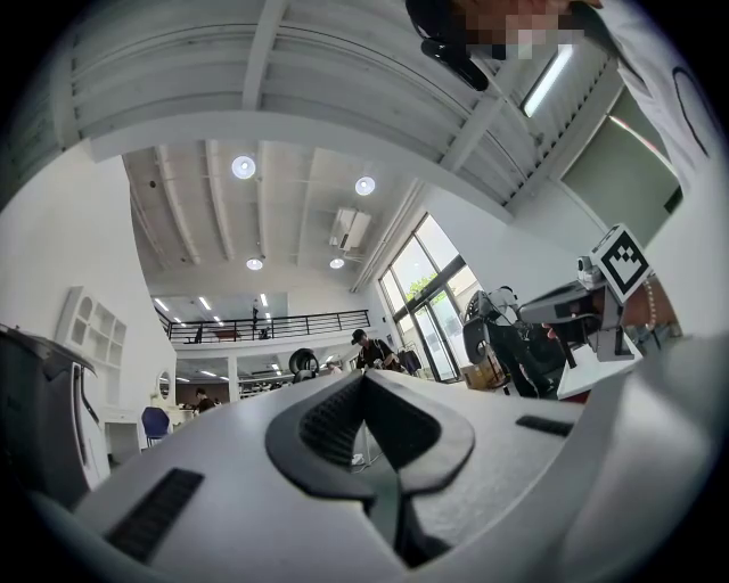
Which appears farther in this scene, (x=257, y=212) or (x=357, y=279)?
(x=357, y=279)

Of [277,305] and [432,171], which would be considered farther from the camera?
[277,305]

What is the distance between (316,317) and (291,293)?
1.40m

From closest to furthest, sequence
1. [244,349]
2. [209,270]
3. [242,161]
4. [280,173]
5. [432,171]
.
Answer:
[432,171]
[242,161]
[280,173]
[244,349]
[209,270]

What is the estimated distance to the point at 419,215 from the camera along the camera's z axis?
4.76 meters

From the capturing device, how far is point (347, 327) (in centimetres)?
684.3

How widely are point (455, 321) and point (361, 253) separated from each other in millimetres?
4429

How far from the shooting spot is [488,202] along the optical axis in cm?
197.6

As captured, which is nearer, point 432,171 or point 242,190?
point 432,171

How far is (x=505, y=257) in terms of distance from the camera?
8.734 ft

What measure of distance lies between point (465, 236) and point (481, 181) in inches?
61.15

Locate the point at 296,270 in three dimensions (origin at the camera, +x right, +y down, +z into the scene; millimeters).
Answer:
(-2817, -742, 7020)

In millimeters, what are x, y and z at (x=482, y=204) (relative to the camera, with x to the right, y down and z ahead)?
(1684, -1179, 1995)

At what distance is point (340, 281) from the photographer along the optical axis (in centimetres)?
775.0

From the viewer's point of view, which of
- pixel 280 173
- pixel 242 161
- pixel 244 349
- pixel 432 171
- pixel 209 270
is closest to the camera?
pixel 432 171

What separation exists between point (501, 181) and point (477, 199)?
850 mm

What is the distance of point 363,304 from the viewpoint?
25.367 feet

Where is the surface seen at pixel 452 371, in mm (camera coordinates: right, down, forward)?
(2459, 2306, 4112)

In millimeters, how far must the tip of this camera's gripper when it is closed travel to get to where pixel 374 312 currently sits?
7106

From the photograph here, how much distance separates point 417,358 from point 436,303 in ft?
6.34

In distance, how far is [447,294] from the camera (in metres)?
4.28

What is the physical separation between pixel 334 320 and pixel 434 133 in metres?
6.44

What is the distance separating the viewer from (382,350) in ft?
7.74

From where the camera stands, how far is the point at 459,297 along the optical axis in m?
4.01

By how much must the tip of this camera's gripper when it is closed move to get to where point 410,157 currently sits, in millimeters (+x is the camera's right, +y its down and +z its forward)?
(414, -1207, 1166)

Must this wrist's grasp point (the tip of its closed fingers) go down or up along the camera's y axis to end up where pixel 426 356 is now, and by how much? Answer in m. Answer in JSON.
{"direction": "down", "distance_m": 2.086}

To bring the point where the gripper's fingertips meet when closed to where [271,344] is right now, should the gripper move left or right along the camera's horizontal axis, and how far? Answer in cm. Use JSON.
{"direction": "left", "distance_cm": 301.4}
